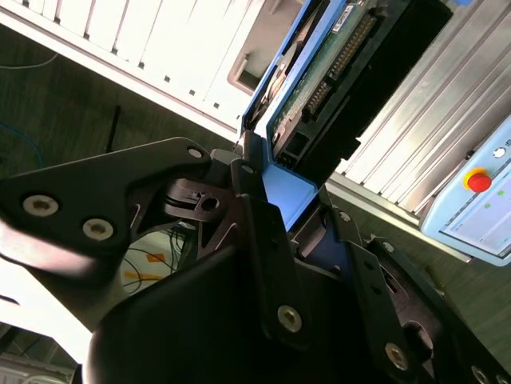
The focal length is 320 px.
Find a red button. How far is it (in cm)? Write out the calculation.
Position in the image: (480, 182)
Opposite edges: (472, 175), (486, 190)
Apparent span = √((486 − 472)² + (190 − 175)²) = 21 px
Physical span ≈ 3.1 cm
Distance from the camera = focal length × physical span / apparent span = 320 × 3.1 / 21 = 47.2 cm
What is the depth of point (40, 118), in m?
1.34
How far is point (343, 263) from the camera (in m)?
0.10
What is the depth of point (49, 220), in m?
0.07
